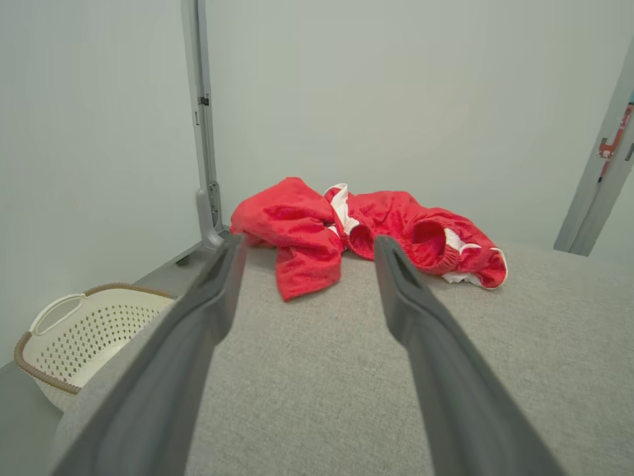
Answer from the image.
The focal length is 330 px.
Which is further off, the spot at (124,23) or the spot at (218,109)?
The spot at (218,109), it's more distant.

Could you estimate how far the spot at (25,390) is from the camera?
The spot at (25,390) sits about 575 mm away.

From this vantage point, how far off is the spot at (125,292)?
Roughly 682 mm.

